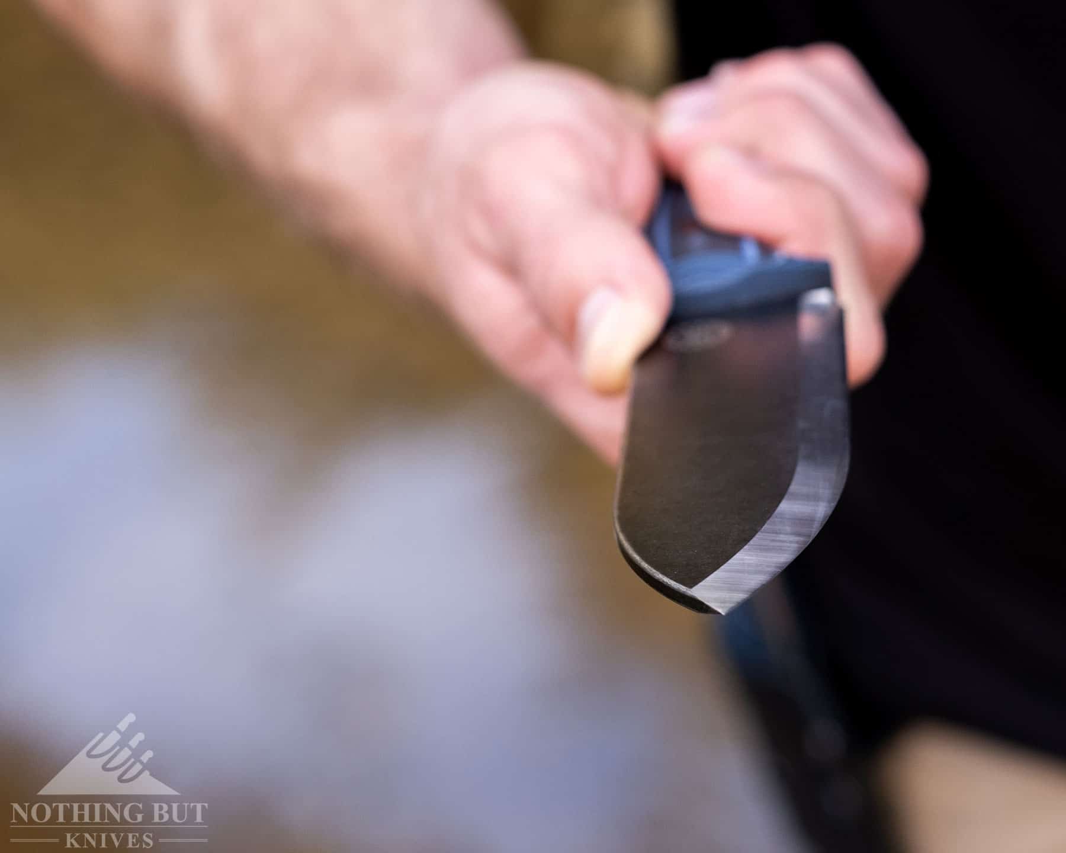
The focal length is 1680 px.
what is distance of the point at (462,269) to the camera
A) 10.9 inches B) 44.6 inches C) 27.9 inches D) 17.4 inches
D
What's the depth to the knife at (732,417)?
A) 24.2 inches B) 12.4 inches C) 6.4 inches
B
The point at (551,355) or the point at (729,385): which one is farther away from the camera?
A) the point at (729,385) B) the point at (551,355)
B
Length of the straight line joining the point at (462,269) and the point at (631,156)?
A) 2.1 inches B) 4.6 inches
A
what is distance of the point at (631,156) to the camera
A) 112.6 inches B) 59.8 inches C) 31.7 inches D) 16.9 inches
D
In the actual world, the knife at (732,417) is how far from the point at (729,385)? (in inches)
0.5 inches.
